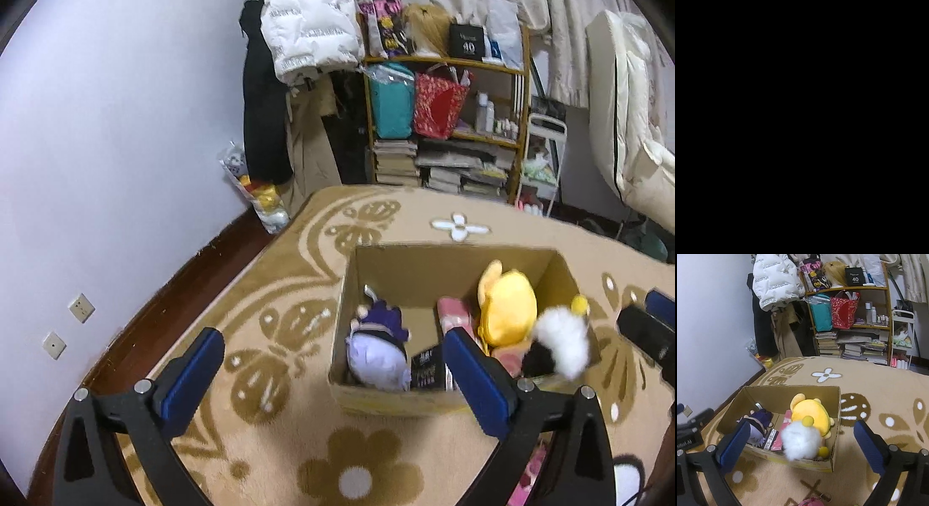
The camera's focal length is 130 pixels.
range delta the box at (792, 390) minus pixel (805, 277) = -54.6 cm
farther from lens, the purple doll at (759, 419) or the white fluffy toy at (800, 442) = The purple doll
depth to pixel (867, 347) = 101.0 cm
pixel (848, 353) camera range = 112.0 cm
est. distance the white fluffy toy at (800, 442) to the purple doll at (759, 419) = 19.8 cm
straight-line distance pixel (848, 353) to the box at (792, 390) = 98.6 cm
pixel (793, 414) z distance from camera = 26.4 cm
